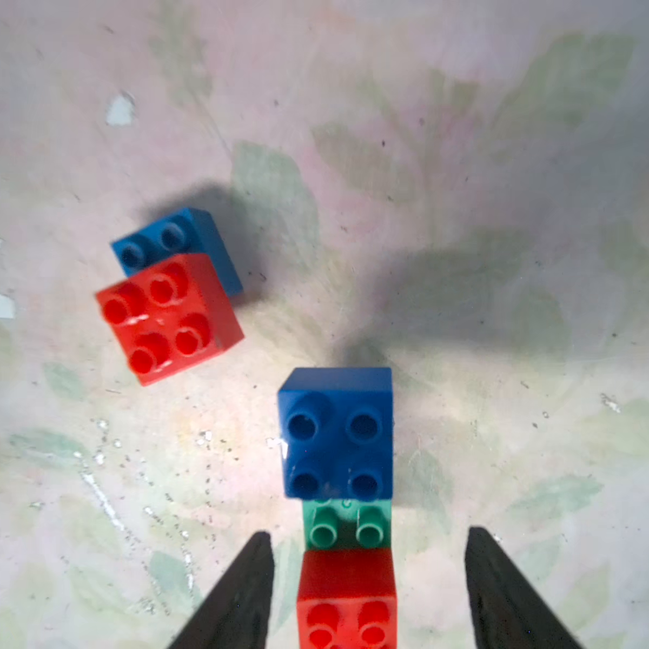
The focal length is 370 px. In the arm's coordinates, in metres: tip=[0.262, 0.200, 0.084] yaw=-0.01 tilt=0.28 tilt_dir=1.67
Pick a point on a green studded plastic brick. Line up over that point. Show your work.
Green studded plastic brick: pixel (345, 526)
Where the gripper would land: (366, 422)
Gap right in the picture ≈ -0.007 m
Gap up in the picture ≈ -0.018 m
Picture right, in the arm's axes = (cos(yaw), sin(yaw)) = (cos(-0.01), sin(-0.01)) = (1.000, -0.010)
Picture up, in the arm's axes = (-sin(yaw), cos(yaw)) = (0.010, 1.000)
Move = gap right × picture right + gap up × picture up = -0.007 × (1.000, -0.010) + (-0.018) × (0.010, 1.000) = (-0.007, -0.018) m
Target = tip + move = (0.262, 0.200) + (-0.007, -0.018) = (0.255, 0.182) m
Length of the move = √((-0.007)² + (-0.018)²) = 0.019 m
Lined up before the move (within 0.02 m)? 0.019 < 0.02, so yes
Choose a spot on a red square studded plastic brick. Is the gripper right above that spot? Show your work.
Red square studded plastic brick: pixel (346, 595)
Where the gripper would land: (366, 422)
Gap right in the picture ≈ -0.005 m
Gap up in the picture ≈ -0.028 m
Picture right, in the arm's axes = (cos(yaw), sin(yaw)) = (cos(-0.01), sin(-0.01)) = (1.000, -0.010)
Picture up, in the arm's axes = (-sin(yaw), cos(yaw)) = (0.010, 1.000)
Move = gap right × picture right + gap up × picture up = -0.005 × (1.000, -0.010) + (-0.028) × (0.010, 1.000) = (-0.005, -0.028) m
Target = tip + move = (0.262, 0.200) + (-0.005, -0.028) = (0.257, 0.172) m
Length of the move = √((-0.005)² + (-0.028)²) = 0.028 m
Lined up (within 0.02 m)? 0.028 ≥ 0.02, so no
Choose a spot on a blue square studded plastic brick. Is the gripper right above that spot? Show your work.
Blue square studded plastic brick: pixel (336, 432)
Where the gripper would land: (366, 422)
Gap right in the picture ≈ -0.007 m
Gap up in the picture ≈ 0.024 m (measured parallel to the ground, though from here the point appears below the landing spot)
Picture right, in the arm's axes = (cos(yaw), sin(yaw)) = (cos(-0.01), sin(-0.01)) = (1.000, -0.010)
Picture up, in the arm's axes = (-sin(yaw), cos(yaw)) = (0.010, 1.000)
Move = gap right × picture right + gap up × picture up = -0.007 × (1.000, -0.010) + 0.024 × (0.010, 1.000) = (-0.007, 0.024) m
Target = tip + move = (0.262, 0.200) + (-0.007, 0.024) = (0.255, 0.224) m
Length of the move = √((-0.007)² + 0.024²) = 0.025 m
Lined up (within 0.02 m)? 0.025 ≥ 0.02, so no
